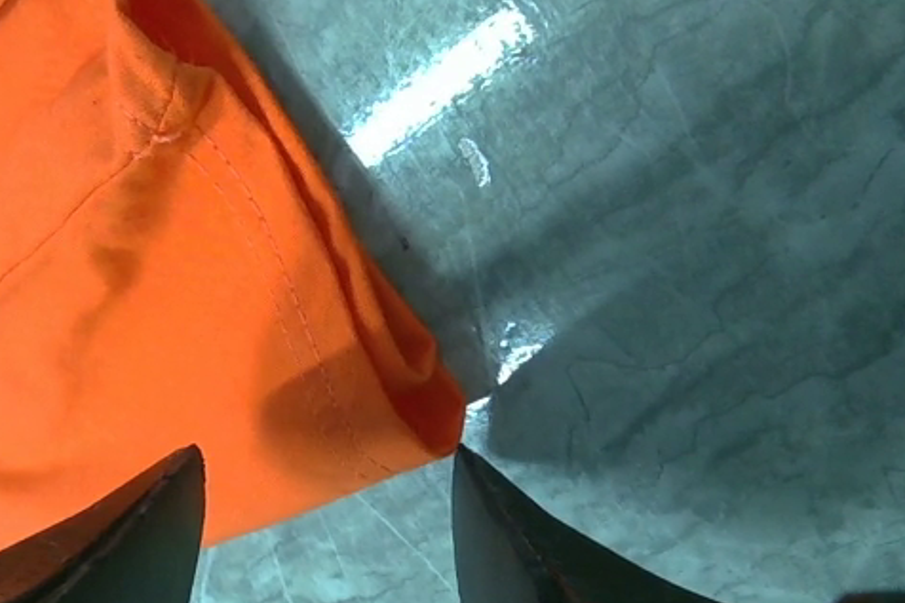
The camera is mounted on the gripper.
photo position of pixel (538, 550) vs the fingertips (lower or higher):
lower
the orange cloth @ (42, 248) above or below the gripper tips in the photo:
above
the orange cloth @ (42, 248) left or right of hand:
left
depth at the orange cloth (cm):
16
